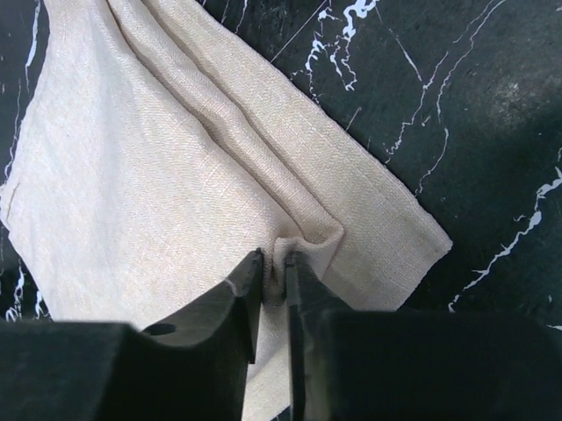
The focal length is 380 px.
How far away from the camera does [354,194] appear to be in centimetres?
14.7

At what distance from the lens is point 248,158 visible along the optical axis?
0.535 feet

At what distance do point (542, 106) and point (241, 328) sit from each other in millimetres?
107

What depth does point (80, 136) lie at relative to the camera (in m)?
0.246

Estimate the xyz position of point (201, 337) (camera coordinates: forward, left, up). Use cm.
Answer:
(6.4, 1.3, -2.1)

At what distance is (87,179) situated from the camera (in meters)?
0.250

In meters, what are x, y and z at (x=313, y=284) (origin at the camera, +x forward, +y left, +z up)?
(0.103, -0.009, -0.020)

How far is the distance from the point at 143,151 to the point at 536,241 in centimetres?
17.3

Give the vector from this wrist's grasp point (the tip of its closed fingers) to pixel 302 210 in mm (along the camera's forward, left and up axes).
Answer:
(4, -12, 19)

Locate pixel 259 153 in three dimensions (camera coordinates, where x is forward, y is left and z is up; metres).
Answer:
(0.161, 0.009, 0.024)

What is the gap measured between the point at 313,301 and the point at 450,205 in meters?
0.068

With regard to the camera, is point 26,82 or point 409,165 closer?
point 409,165

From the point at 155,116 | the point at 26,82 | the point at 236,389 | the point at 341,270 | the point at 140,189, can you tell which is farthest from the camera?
the point at 26,82

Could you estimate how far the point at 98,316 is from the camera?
0.264m

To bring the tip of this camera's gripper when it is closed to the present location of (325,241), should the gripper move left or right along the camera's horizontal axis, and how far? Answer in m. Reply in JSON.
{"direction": "right", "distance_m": 0.021}

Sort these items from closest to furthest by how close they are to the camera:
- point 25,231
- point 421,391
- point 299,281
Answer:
point 421,391
point 299,281
point 25,231

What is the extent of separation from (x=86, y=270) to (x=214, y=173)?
0.523ft

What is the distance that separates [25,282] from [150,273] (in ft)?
0.685

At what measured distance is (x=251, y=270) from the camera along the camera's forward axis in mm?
118

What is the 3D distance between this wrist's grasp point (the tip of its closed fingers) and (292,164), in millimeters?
41

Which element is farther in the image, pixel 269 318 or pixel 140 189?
pixel 140 189

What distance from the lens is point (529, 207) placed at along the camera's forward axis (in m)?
0.116

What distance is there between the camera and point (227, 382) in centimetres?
6.9

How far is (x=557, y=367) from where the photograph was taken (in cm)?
3.0

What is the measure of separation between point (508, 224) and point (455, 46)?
60 mm

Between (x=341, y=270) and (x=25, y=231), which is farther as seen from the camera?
(x=25, y=231)

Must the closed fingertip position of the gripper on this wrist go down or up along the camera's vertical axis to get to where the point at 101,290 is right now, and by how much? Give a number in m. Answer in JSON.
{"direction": "down", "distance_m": 0.035}
